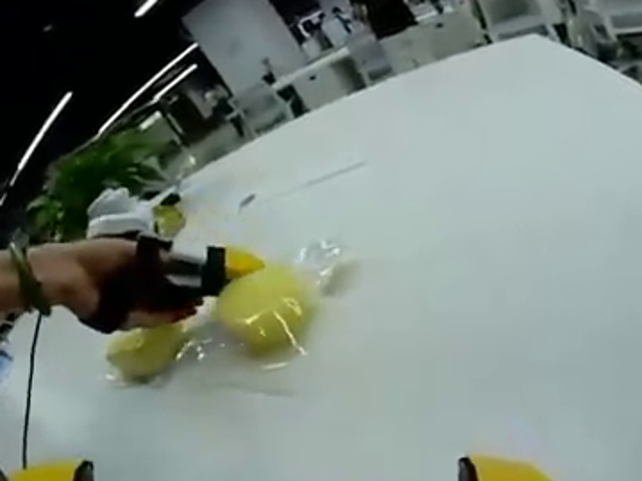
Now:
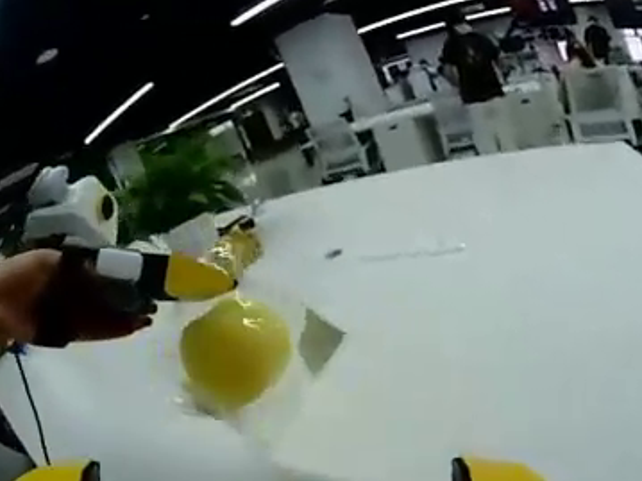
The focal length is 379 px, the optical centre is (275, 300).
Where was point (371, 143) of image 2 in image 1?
[294, 98]
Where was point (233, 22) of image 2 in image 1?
[137, 13]
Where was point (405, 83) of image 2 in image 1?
[320, 34]
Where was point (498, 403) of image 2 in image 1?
[412, 298]
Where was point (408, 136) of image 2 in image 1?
[329, 83]
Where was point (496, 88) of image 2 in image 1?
[408, 19]
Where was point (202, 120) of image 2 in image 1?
[130, 117]
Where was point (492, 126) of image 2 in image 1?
[409, 54]
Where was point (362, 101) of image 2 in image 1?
[279, 60]
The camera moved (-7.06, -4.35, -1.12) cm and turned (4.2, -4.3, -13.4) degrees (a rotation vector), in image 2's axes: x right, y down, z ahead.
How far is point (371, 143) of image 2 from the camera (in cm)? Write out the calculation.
Same point in image 1: (294, 98)
Lens distortion: too large to triangulate
Depth by eye: about 319.1 cm
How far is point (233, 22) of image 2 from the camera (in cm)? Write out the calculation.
Same point in image 1: (137, 13)
Lens distortion: too large to triangulate
Depth by eye: about 372.7 cm
